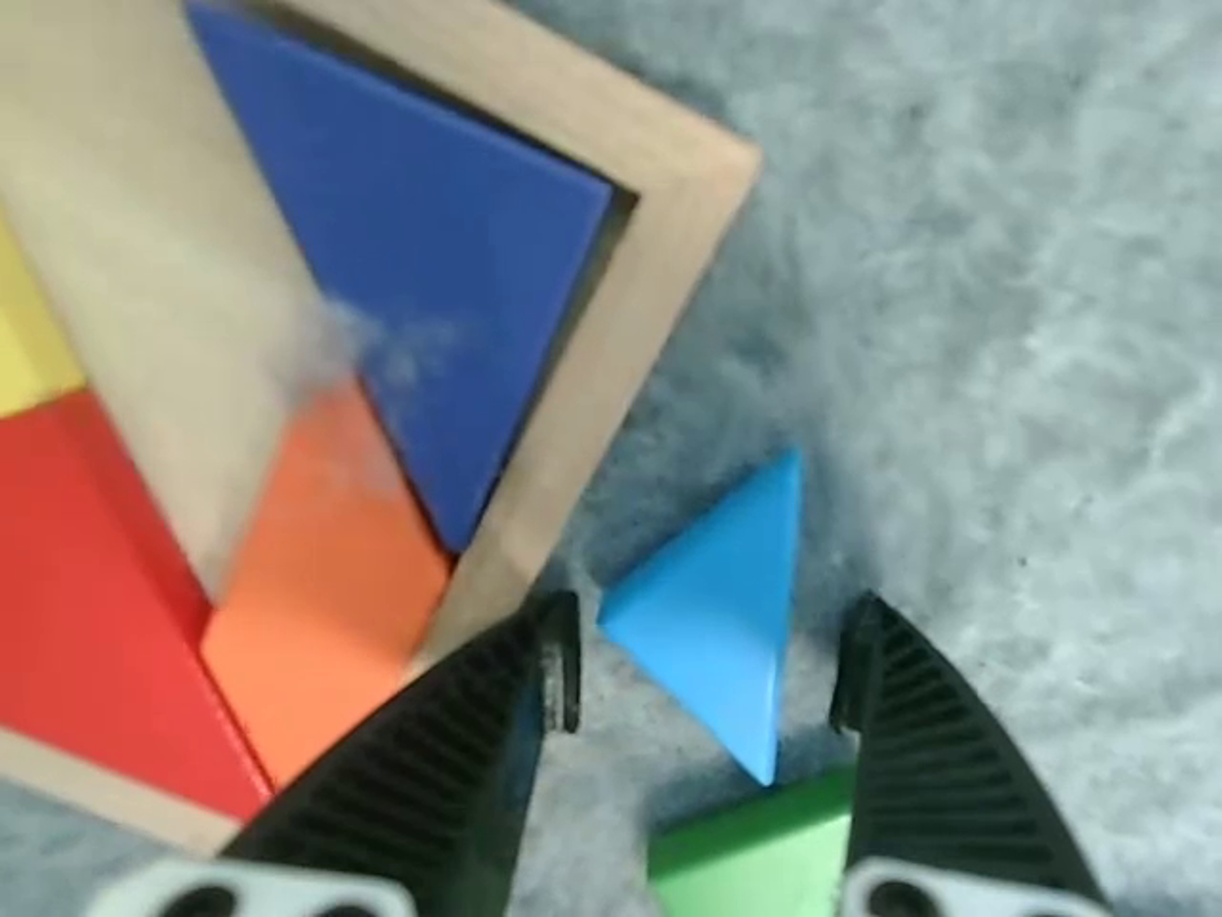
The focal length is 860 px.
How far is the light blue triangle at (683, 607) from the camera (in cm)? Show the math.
Physical span ≈ 2.4 cm
Opposite edges: (604, 599), (788, 618)
Apparent span = √((788 - 604)² + (618 - 599)²) = 185 px
Depth = focal length × physical span / apparent span = 860 × 2.4 / 185 = 11.2 cm
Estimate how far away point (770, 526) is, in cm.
10.6
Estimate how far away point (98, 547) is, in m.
0.106
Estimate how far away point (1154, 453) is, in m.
0.110
